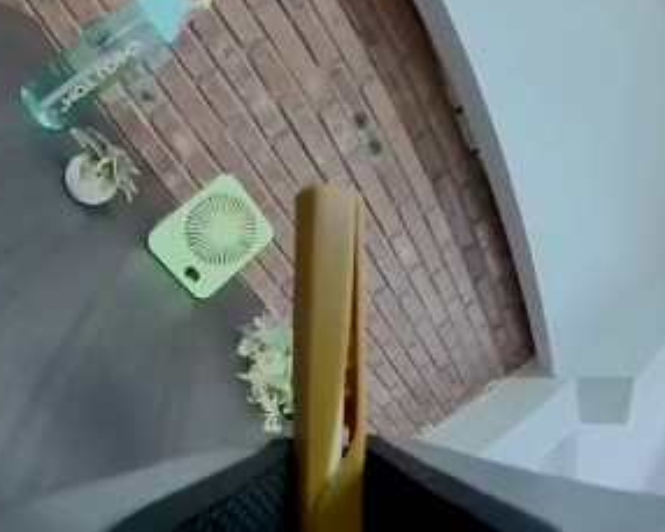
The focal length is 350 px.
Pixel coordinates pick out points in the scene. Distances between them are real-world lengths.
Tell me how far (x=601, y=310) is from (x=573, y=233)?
1.431ft

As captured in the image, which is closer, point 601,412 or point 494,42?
point 494,42

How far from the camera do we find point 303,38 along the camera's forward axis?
0.662 metres

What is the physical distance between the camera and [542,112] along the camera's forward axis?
733mm

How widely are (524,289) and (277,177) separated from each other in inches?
32.74

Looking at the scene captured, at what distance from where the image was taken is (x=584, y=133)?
0.791 meters

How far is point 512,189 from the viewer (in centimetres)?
79.3

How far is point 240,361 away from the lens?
53.4cm

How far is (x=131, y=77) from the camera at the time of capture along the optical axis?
0.596m

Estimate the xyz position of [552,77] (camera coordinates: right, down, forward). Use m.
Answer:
(0.526, -0.454, 0.702)

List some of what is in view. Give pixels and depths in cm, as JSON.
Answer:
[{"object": "calculator", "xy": [329, 349], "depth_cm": 9.8}]

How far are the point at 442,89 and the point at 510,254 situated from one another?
1.846 feet

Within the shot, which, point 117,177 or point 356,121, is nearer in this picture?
point 117,177

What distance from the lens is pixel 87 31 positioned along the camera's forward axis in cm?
33.9

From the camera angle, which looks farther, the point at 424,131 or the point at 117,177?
the point at 424,131

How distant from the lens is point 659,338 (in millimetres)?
1016

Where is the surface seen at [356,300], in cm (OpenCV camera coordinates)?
(0.7, 1.0, 10.2)

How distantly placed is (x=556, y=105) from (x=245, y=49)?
738mm
